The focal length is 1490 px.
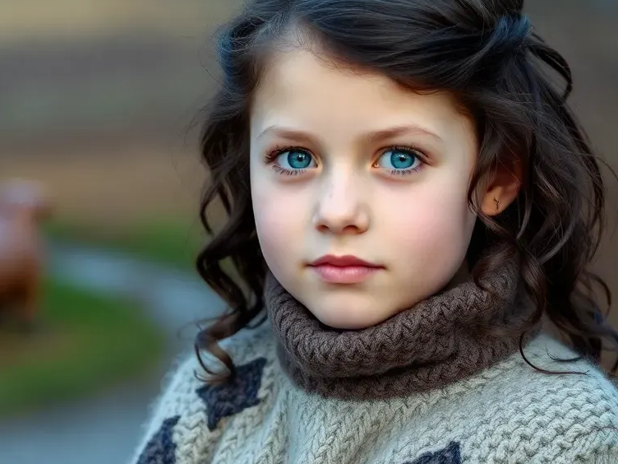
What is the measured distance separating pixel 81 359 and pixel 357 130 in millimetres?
4845

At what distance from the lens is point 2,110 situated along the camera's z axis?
1175 cm

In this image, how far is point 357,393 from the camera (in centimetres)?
191

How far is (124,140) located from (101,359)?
18.5ft

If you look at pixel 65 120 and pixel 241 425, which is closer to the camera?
pixel 241 425

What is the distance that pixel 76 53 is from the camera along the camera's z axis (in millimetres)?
11997

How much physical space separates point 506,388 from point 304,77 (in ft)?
1.50

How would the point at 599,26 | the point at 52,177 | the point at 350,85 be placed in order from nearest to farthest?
the point at 350,85, the point at 599,26, the point at 52,177

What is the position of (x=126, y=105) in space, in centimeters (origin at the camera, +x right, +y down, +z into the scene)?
(-148, -102, 1208)

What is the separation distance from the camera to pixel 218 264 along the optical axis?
221 cm

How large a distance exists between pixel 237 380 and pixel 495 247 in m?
0.46

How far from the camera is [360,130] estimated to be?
70.1 inches

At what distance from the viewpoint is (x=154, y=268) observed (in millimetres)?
8769

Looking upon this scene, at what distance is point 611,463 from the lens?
177 centimetres

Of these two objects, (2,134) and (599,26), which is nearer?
(599,26)

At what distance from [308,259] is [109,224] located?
8522 mm

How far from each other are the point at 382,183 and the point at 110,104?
411 inches

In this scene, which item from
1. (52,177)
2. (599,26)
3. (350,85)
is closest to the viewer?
(350,85)

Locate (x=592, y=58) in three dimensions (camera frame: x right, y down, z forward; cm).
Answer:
(104, -63, 554)

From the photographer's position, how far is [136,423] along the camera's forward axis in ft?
18.9

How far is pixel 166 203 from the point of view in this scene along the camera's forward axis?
35.2ft

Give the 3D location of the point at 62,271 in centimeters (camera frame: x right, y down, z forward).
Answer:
(-141, 22, 853)

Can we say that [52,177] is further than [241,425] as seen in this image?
Yes
